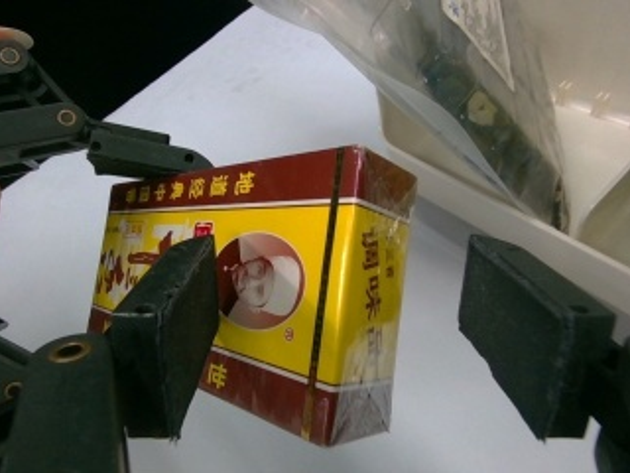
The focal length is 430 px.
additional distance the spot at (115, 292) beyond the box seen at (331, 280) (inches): 2.8
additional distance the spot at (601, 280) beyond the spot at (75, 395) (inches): 5.8
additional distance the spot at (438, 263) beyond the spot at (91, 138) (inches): 6.5
